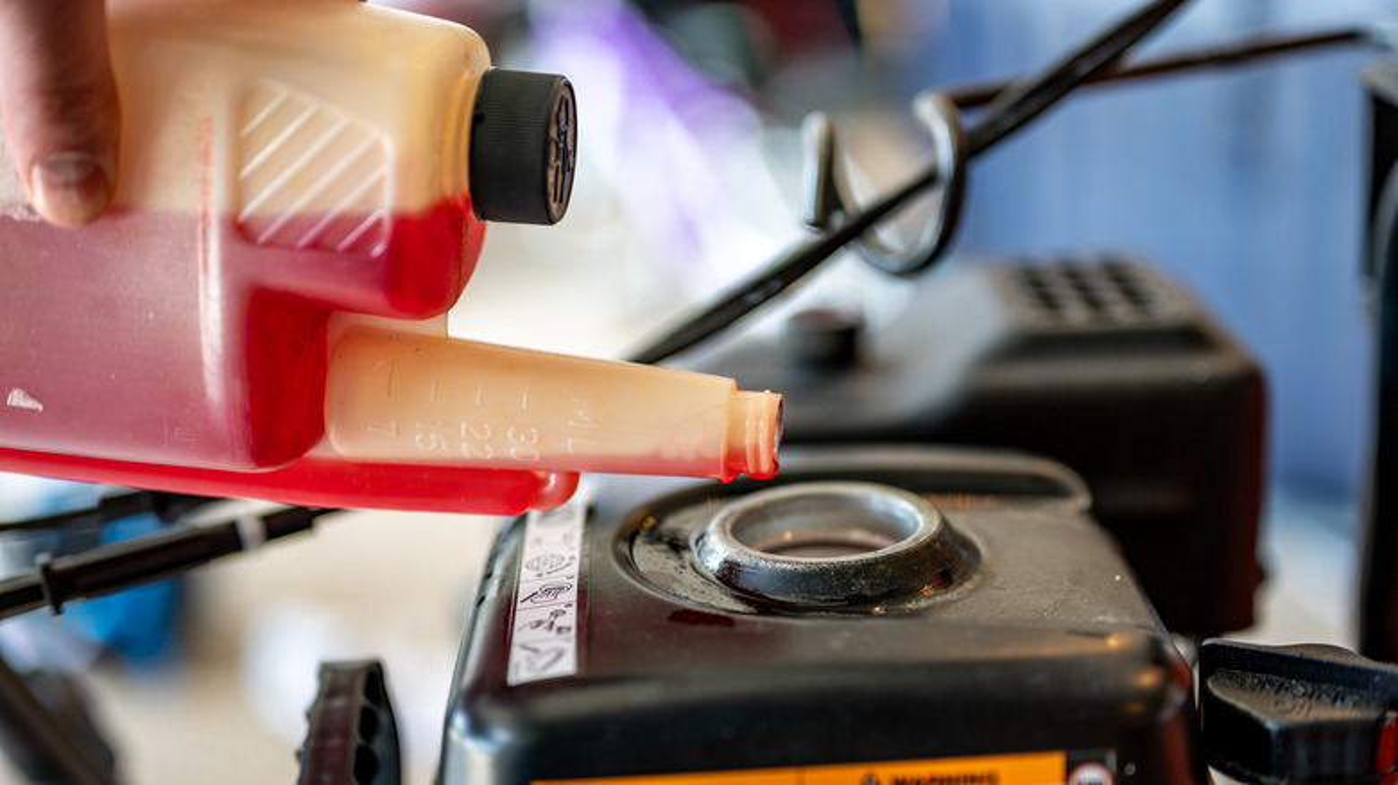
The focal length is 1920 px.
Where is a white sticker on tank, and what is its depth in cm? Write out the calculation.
Pixel: (547, 594)
Edges: (535, 680), (579, 488)
Span in the image = √((579 − 535)² + (680 − 488)²) = 197 px
Physical span ≈ 5.0 cm
Depth = focal length × physical span ÷ span in the image = 1920 × 5.0 ÷ 197 = 48.7 cm
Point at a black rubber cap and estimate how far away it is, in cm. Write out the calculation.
Pixel: (522, 147)
Edges: (520, 223), (526, 72)
Span in the image = √((526 − 520)² + (223 − 72)²) = 151 px
Physical span ≈ 3.4 cm
Depth = focal length × physical span ÷ span in the image = 1920 × 3.4 ÷ 151 = 43.2 cm
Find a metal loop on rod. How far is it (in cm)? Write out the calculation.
Pixel: (845, 205)
Edges: (805, 203), (965, 171)
Span in the image = √((965 − 805)² + (203 − 171)²) = 163 px
Physical span ≈ 4.9 cm
Depth = focal length × physical span ÷ span in the image = 1920 × 4.9 ÷ 163 = 57.7 cm
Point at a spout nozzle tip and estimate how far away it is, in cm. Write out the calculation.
Pixel: (755, 434)
Edges: (751, 475), (757, 393)
Span in the image = √((757 − 751)² + (475 − 393)²) = 82 px
Physical span ≈ 2.0 cm
Depth = focal length × physical span ÷ span in the image = 1920 × 2.0 ÷ 82 = 46.8 cm
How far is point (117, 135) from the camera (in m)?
0.423
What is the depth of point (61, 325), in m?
0.436
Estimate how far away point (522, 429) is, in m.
0.462
